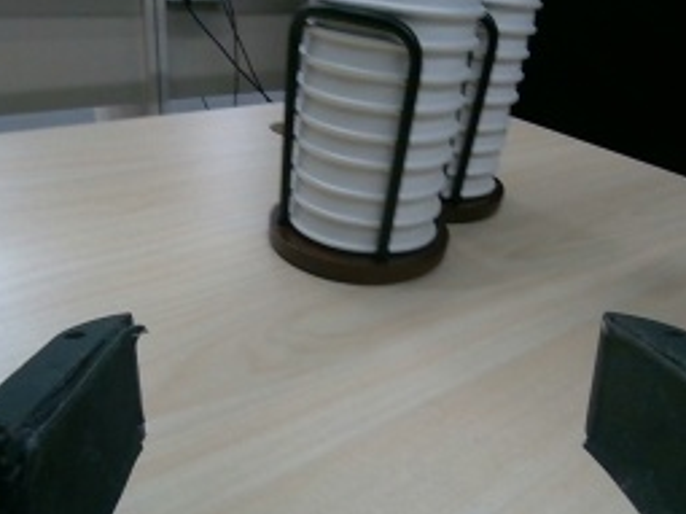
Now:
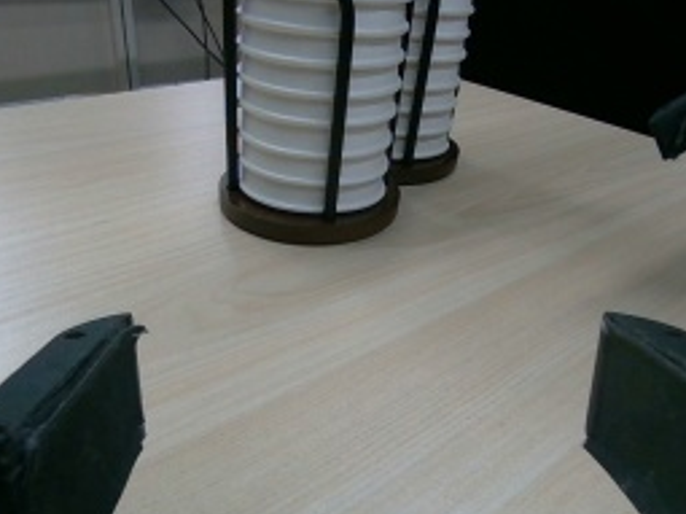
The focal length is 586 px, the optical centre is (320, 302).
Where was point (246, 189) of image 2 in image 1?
[298, 225]
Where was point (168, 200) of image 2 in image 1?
[217, 231]
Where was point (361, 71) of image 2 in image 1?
[423, 116]
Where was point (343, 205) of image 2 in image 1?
[395, 246]
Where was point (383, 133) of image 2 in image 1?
[438, 176]
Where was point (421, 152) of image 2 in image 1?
[468, 190]
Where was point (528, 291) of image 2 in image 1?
[581, 342]
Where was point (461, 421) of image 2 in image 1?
[523, 480]
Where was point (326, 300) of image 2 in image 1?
[380, 343]
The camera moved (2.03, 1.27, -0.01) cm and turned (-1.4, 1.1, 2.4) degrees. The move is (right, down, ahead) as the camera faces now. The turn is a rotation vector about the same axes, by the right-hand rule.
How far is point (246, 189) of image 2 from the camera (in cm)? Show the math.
Same point in image 1: (298, 225)
Lens distortion: small
Corrected for the turn = (298, 225) rotated by (1.4, -1.1, -2.4) degrees = (283, 212)
Parallax in x = 283 - 246 = 37 px
Pixels from centre = 283 - 320 = -37 px
Depth = (focal length · move right - pixels from centre · move ahead) / parallax = (586 · 2.03 - (-37) · (-0.01)) / 37 = (1189.58 - 0.37) / 37 = 1189.21 / 37 = 32.1 cm
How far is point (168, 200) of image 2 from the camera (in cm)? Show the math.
Same point in image 1: (217, 231)
Lens distortion: small
Corrected for the turn = (217, 231) rotated by (1.4, -1.1, -2.4) degrees = (202, 221)
Parallax in x = 202 - 168 = 34 px
Pixels from centre = 202 - 320 = -118 px
Depth = (focal length · move right - pixels from centre · move ahead) / parallax = (586 · 2.03 - (-118) · (-0.01)) / 34 = (1189.58 - 1.18) / 34 = 1188.4 / 34 = 35.0 cm
